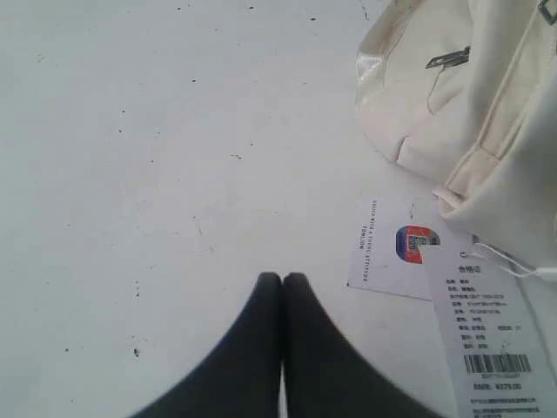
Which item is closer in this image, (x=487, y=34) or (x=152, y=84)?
(x=487, y=34)

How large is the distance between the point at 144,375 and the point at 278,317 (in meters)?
0.139

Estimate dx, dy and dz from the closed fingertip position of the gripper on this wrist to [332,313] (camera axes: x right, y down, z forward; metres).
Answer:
(0.026, 0.029, 0.091)

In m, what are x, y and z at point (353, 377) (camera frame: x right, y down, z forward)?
(0.012, 0.030, 0.070)

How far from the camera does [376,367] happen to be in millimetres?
191

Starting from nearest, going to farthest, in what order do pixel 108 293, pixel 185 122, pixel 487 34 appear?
pixel 487 34 → pixel 108 293 → pixel 185 122

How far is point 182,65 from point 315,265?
0.241 meters

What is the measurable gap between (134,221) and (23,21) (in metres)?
0.357

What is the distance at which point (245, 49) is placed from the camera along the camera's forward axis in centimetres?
39.5

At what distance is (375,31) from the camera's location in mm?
356

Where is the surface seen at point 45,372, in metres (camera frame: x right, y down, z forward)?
(-0.110, 0.087, 0.206)

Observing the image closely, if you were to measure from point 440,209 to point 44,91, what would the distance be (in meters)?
0.338

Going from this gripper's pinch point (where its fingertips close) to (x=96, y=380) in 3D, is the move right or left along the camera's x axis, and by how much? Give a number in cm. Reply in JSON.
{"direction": "left", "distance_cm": 8.6}

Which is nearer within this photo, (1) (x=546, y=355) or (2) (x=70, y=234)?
(1) (x=546, y=355)

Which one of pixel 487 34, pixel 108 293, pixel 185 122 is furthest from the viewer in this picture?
pixel 185 122

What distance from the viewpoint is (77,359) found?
0.684 feet

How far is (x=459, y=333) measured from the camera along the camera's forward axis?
198 millimetres

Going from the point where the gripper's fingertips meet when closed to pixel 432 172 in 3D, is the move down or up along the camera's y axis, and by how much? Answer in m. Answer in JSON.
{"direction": "up", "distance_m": 0.041}

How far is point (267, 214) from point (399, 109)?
0.103 m

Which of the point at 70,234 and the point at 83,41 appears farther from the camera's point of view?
the point at 83,41

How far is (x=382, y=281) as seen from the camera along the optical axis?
219 mm

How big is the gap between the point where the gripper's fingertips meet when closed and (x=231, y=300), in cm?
10.7

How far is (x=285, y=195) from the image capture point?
267 millimetres

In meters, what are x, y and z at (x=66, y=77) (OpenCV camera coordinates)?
(-0.190, -0.100, 0.389)

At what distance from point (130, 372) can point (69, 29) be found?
1.282 ft

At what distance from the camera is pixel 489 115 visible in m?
0.179

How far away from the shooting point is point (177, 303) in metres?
0.223
